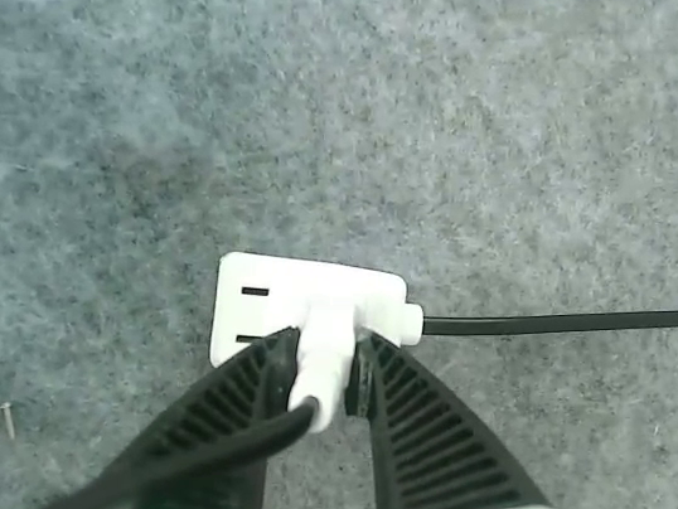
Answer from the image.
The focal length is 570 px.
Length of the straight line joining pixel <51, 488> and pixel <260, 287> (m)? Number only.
0.077
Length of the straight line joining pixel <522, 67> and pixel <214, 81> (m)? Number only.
0.097
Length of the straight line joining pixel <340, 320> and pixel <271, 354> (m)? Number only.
0.022
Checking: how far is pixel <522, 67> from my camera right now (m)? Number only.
0.183
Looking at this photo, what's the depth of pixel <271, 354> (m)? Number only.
0.119
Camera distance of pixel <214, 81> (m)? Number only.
0.165
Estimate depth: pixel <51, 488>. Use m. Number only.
0.153
